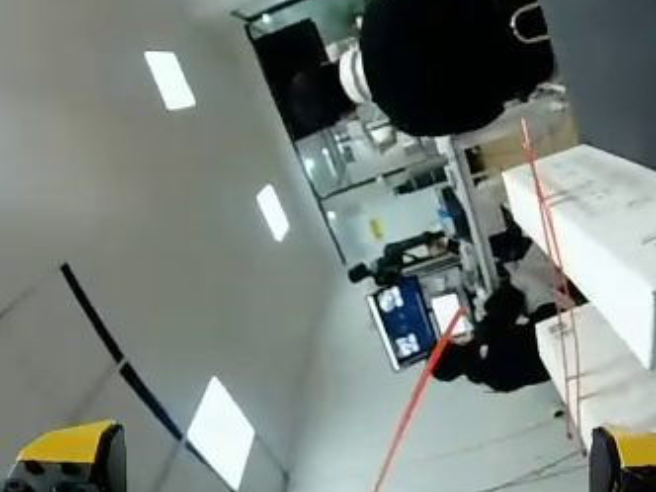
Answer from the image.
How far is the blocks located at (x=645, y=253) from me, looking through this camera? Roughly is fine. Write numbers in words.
nineteen centimetres
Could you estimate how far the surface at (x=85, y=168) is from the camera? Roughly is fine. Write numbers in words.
two hundred sixteen centimetres
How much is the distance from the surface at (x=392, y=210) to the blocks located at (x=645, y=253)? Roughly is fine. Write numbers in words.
six hundred thirteen centimetres
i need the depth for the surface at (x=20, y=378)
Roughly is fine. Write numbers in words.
one hundred thirty-three centimetres
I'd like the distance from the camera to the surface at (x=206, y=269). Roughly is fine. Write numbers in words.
three hundred twenty-three centimetres
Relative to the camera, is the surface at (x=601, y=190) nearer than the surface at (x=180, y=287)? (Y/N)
Y
